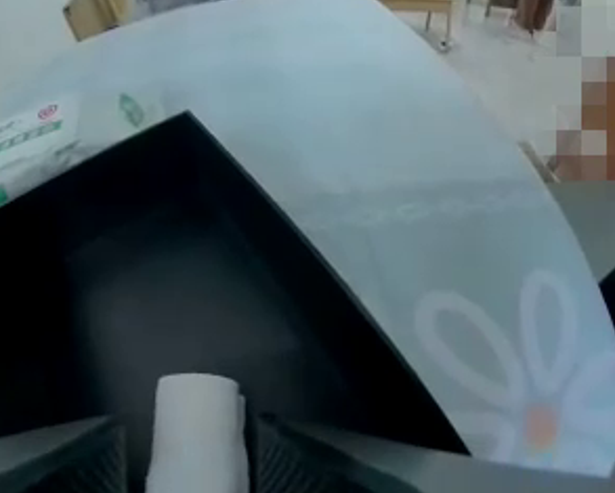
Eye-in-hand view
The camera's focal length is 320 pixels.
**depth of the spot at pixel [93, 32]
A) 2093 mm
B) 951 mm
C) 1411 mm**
B)

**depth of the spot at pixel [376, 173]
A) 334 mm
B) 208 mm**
B)

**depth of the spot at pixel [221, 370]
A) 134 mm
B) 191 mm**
A)

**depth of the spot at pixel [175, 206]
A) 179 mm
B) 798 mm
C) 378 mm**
A)

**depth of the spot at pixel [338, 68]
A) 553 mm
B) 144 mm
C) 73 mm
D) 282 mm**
D)

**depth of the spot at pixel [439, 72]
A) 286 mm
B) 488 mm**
A)

